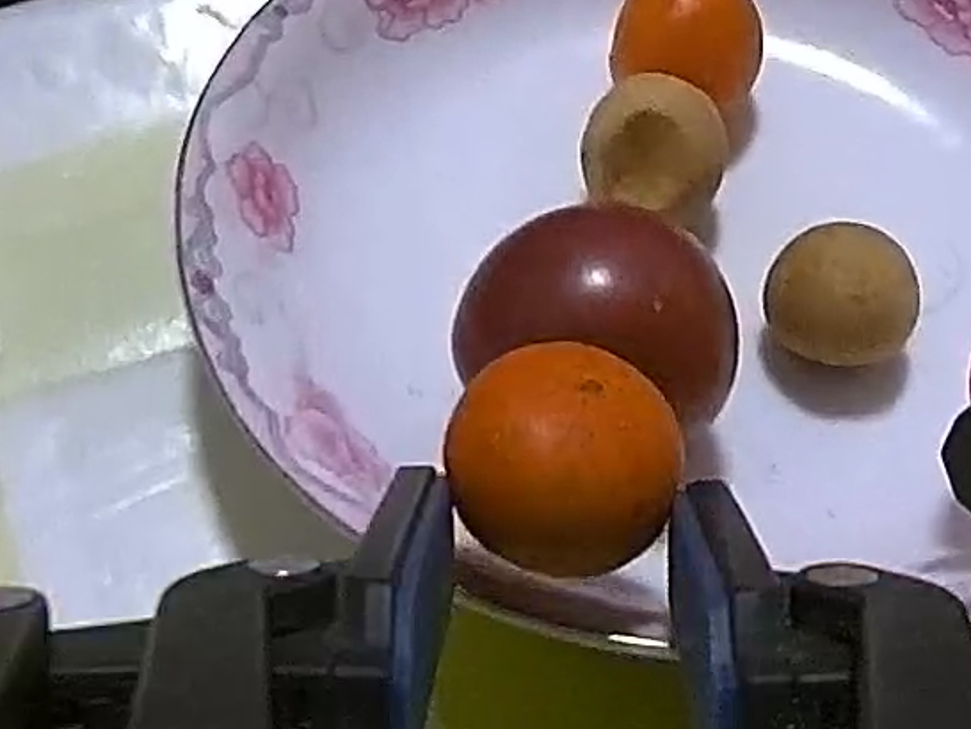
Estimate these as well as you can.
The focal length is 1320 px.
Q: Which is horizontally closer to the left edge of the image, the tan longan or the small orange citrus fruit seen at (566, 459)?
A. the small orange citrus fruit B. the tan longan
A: A
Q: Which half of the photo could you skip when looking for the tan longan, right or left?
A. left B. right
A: A
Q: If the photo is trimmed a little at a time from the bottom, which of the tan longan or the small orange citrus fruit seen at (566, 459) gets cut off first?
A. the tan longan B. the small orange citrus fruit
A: B
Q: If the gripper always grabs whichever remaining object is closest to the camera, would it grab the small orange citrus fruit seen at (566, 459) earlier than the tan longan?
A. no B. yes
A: B
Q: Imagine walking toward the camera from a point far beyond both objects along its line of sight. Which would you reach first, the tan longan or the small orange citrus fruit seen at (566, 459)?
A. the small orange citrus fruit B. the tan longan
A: B
